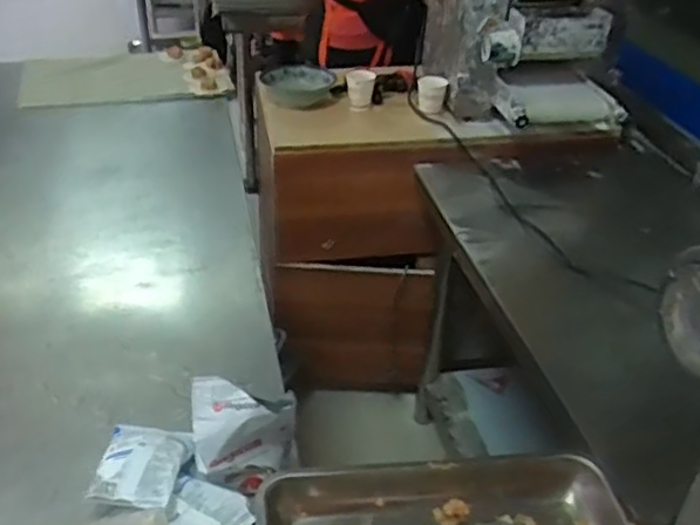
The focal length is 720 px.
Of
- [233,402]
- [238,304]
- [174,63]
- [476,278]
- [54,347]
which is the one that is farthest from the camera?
[174,63]

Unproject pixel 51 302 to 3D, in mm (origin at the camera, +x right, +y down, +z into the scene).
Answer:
(-507, 68, 1194)

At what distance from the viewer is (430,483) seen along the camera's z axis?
2.645 feet

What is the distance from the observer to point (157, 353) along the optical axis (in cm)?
108.6

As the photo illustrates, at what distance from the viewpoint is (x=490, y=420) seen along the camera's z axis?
5.869 feet

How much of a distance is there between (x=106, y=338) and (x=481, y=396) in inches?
41.12

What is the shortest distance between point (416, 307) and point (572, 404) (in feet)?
2.72

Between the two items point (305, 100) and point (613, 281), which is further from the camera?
point (305, 100)

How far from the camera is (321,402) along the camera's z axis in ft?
6.63

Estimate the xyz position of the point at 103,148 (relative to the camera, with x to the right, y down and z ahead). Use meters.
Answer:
(-0.603, -0.280, 1.739)

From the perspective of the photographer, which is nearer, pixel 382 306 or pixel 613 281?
pixel 613 281

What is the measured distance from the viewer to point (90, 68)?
214.1 cm

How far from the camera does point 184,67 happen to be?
2156 mm

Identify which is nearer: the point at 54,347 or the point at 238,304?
the point at 54,347

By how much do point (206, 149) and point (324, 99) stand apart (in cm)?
33.0

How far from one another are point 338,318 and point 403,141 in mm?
493

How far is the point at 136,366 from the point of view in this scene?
103.3 centimetres

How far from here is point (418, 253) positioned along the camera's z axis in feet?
5.89

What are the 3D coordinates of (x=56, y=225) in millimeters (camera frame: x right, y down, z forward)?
(-595, -75, 1433)

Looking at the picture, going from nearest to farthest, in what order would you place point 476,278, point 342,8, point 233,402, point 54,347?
point 233,402
point 54,347
point 476,278
point 342,8

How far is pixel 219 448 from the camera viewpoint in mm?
806

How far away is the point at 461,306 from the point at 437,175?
0.36 metres

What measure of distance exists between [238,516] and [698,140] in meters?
1.34
